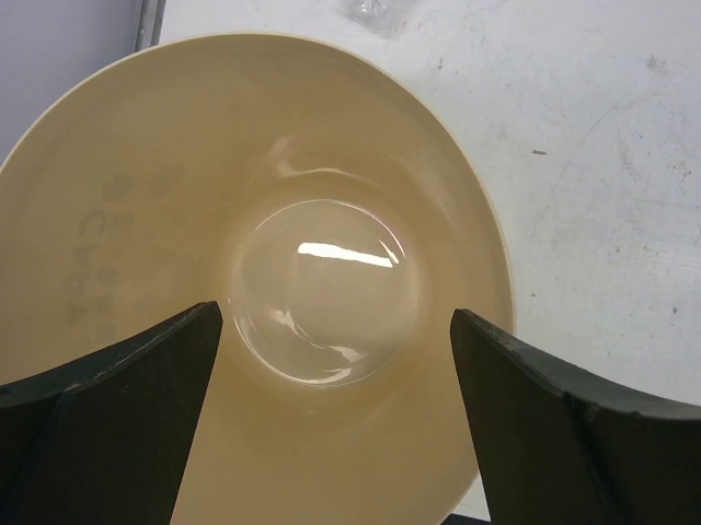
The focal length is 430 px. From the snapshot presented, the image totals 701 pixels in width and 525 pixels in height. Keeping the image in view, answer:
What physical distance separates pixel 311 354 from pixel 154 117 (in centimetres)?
25.7

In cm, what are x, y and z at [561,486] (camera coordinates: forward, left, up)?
(7.2, -3.6, -3.7)

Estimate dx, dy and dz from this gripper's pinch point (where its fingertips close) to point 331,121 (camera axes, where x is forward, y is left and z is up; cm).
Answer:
(11.0, 0.5, 10.5)

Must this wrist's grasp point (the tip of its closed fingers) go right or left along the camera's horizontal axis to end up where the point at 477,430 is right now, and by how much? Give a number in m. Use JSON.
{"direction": "right", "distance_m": 0.041}

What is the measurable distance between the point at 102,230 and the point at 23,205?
5.6 cm

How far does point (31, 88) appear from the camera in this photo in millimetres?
407

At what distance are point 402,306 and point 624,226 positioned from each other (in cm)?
21.3

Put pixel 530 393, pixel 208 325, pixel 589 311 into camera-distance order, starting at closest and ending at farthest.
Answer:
pixel 530 393, pixel 208 325, pixel 589 311

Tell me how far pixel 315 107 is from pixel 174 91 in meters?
0.076

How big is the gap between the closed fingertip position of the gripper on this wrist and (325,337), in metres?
0.267

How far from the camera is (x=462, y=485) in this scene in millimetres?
171

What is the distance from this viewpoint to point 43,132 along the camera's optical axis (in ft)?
0.596

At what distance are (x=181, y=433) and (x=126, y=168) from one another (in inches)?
6.89

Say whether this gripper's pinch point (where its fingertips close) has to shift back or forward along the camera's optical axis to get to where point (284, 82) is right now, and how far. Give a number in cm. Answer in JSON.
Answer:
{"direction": "forward", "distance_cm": 7.5}

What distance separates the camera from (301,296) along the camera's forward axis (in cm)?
41.4

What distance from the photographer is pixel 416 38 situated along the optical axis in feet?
1.349

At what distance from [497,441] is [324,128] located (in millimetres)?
219

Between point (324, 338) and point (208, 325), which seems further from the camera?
point (324, 338)

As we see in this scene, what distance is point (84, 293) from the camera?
249 mm

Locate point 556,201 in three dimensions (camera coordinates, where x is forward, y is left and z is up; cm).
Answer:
(39.3, -19.2, 6.0)

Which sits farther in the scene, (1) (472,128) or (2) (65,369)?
(1) (472,128)

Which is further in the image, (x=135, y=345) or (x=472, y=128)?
(x=472, y=128)

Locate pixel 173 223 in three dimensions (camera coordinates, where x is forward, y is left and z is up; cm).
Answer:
(31.5, 12.8, 3.2)

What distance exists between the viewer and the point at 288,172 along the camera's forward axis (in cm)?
35.0

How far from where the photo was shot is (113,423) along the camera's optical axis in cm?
8.5

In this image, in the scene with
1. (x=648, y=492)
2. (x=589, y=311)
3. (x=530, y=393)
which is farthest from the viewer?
(x=589, y=311)

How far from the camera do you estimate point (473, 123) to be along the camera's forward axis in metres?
0.404
